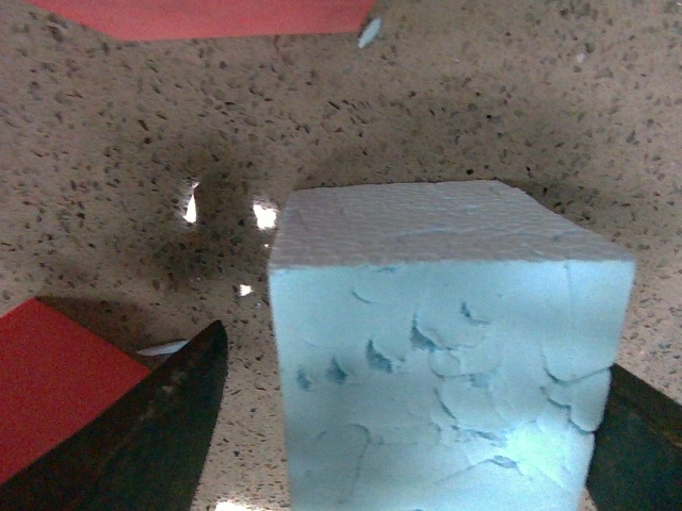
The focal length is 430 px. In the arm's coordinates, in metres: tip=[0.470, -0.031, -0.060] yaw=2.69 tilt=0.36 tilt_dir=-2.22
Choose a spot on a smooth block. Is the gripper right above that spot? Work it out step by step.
Smooth block: pixel (449, 313)
Where the gripper would land: (383, 338)
Offset right in the image ≈ 0.004 m
Offset up in the image ≈ 0.016 m
Image right, in the arm's axes = (cos(yaw), sin(yaw)) = (cos(2.69), sin(2.69)) = (-0.900, 0.436)
Image up, in the arm's axes = (-sin(yaw), cos(yaw)) = (-0.436, -0.900)
Move = offset right * image right + offset up * image up = 0.004 * (-0.900, 0.436) + 0.016 * (-0.436, -0.900) = (-0.011, -0.013) m
Goal = tip + move = (0.470, -0.031) + (-0.011, -0.013) = (0.459, -0.044) m
Distance to move = sqrt((-0.011)^2 + (-0.013)^2) = 0.017 m
Lined up (within 0.02 m)? 0.017 < 0.02, so yes
